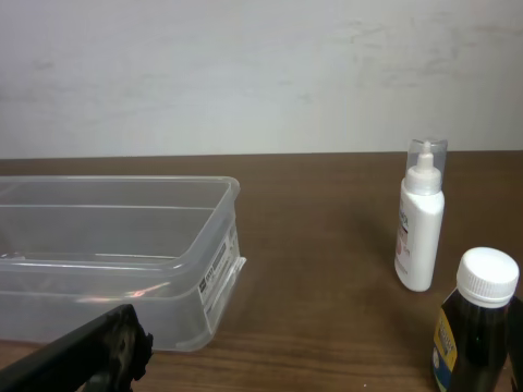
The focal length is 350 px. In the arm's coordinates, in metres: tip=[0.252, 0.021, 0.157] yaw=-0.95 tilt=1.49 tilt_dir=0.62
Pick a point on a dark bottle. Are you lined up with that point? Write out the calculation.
Dark bottle: at (475, 328)
Where the gripper would land if it went straight down: below the picture
Error right in the picture ≈ 0.088 m
Error up in the picture ≈ 0.070 m
Picture right, in the arm's axes = (cos(yaw), sin(yaw)) = (cos(-0.95), sin(-0.95)) = (0.582, -0.813)
Picture up, in the arm's axes = (-sin(yaw), cos(yaw)) = (0.813, 0.582)
Move = error right · picture right + error up · picture up = 0.088 · (0.582, -0.813) + 0.070 · (0.813, 0.582) = (0.108, -0.031) m
Target = tip + move = (0.252, 0.021) + (0.108, -0.031) = (0.360, -0.010) m
Length of the move = √(0.108² + (-0.031)²) = 0.112 m
Lined up (within 0.02 m)? 0.112 ≥ 0.02, so no
